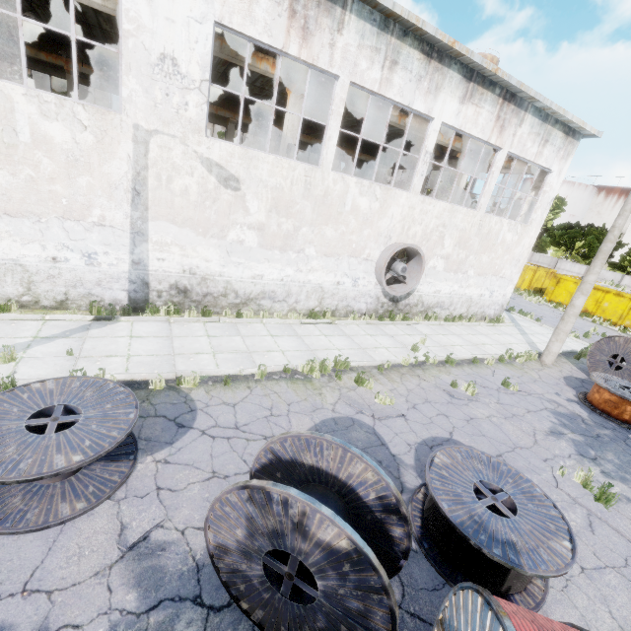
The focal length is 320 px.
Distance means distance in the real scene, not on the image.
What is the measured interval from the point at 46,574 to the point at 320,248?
10337 mm

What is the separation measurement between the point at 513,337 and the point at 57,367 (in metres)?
18.1

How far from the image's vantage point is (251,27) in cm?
828

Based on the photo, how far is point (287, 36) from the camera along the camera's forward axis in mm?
8695

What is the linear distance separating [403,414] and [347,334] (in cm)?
454

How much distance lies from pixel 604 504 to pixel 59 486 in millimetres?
9635

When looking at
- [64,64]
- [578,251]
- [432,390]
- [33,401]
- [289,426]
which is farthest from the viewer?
[578,251]

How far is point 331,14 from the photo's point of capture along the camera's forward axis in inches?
351

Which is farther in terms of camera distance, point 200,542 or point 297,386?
point 297,386

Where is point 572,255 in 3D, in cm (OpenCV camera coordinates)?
(2931, -681, 3600)

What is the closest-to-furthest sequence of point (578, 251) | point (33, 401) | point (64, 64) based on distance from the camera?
point (33, 401) < point (64, 64) < point (578, 251)

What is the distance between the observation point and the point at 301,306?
12.4 metres

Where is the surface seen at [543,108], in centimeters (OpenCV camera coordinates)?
(970, -878, 1341)

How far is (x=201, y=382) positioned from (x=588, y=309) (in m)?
31.5

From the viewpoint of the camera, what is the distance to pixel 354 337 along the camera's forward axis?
461 inches

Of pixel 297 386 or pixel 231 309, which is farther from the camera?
pixel 231 309

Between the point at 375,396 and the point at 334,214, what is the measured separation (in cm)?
668

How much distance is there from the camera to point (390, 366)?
10156 millimetres

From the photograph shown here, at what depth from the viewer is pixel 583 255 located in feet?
117

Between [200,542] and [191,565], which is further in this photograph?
[200,542]

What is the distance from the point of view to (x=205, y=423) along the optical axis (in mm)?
6172

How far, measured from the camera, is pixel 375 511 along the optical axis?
3502 millimetres

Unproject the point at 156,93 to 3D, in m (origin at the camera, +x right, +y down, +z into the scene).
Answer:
(-4.05, -5.65, 8.02)
